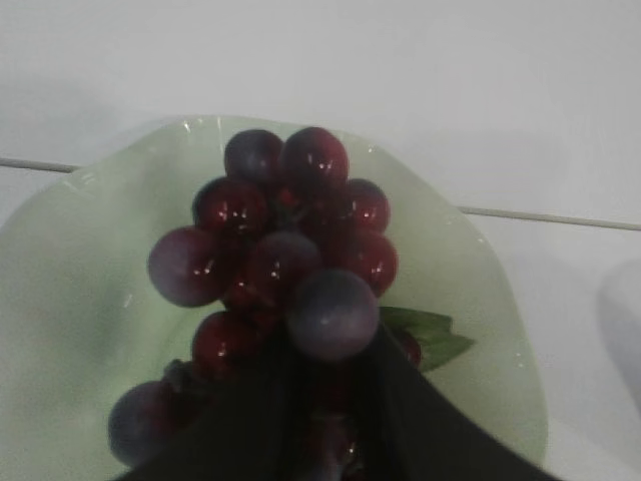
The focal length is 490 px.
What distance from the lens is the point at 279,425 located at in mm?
76

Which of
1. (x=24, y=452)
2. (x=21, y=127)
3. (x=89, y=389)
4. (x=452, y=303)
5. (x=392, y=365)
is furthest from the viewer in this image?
(x=21, y=127)

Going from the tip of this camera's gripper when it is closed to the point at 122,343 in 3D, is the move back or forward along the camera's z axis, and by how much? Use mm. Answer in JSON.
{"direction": "forward", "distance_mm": 83}

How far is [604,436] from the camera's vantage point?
254 millimetres

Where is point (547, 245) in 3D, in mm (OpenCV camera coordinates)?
(133, 12, 291)

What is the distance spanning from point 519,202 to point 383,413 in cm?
24.4

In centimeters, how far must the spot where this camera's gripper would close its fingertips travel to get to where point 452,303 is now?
11.7

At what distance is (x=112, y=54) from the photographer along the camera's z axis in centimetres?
27.4

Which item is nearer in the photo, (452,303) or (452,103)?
(452,303)

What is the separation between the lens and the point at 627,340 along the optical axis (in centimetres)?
27.8

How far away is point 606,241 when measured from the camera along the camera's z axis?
0.30 meters

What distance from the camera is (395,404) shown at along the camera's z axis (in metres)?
0.08

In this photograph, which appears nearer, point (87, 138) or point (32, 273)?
point (32, 273)

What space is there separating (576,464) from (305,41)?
0.28m

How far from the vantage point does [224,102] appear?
0.915 feet

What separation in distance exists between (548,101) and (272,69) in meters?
0.19

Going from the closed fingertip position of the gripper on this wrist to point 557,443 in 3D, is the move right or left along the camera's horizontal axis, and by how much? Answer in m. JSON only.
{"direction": "right", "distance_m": 0.115}

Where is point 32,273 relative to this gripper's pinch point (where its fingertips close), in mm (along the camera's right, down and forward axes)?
(-108, -14, 62)

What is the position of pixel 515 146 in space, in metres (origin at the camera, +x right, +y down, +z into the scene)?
(0.123, -0.049, 0.314)

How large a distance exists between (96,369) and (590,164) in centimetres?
30.7

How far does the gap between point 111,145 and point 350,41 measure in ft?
0.53

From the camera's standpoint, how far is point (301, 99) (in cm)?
29.2

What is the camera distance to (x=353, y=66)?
31.0 cm

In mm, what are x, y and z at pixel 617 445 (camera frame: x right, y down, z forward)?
(152, 113, 253)

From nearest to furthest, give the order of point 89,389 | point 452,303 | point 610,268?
point 89,389, point 452,303, point 610,268

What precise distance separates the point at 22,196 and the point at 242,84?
128mm

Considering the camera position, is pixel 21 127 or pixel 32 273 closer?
pixel 32 273
